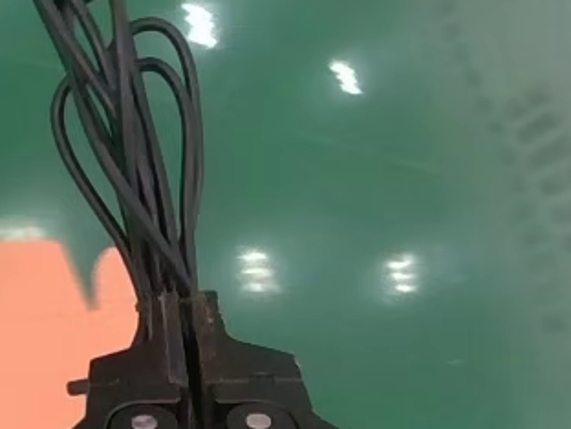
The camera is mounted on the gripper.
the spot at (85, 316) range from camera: 18.8in
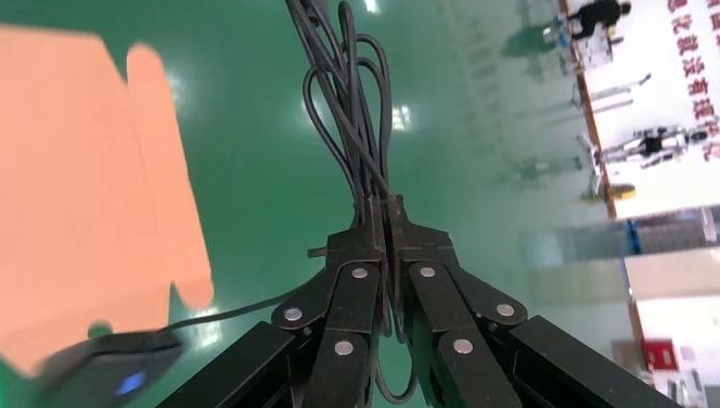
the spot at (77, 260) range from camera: 17.4in
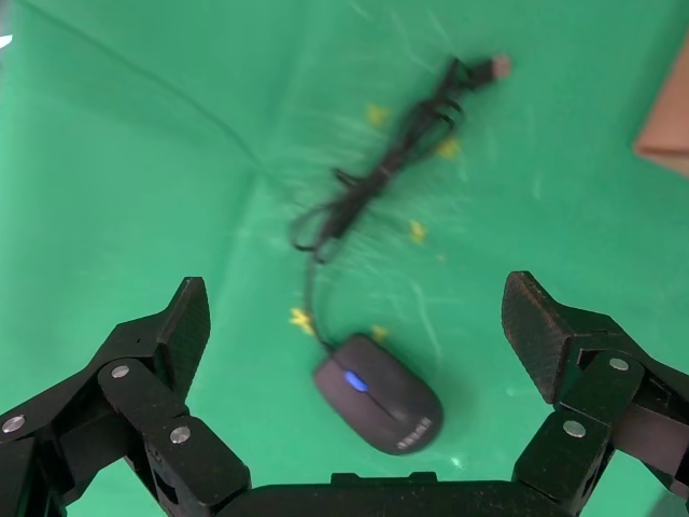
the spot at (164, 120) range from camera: 10.8in
